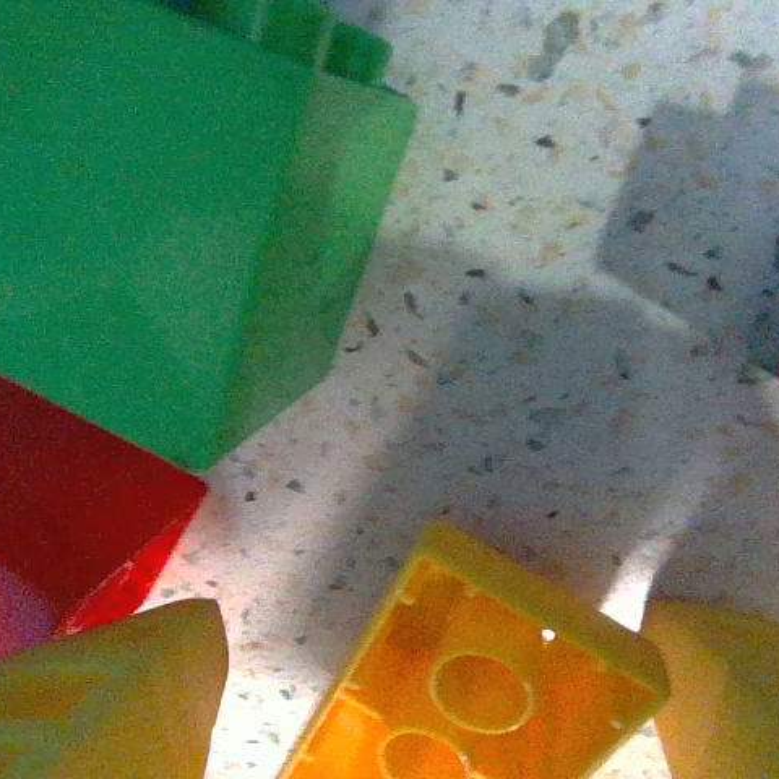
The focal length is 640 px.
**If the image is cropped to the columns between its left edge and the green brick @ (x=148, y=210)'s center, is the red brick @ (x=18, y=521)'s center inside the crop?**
Yes.

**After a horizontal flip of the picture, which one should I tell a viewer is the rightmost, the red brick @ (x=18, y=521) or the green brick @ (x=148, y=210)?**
The red brick.

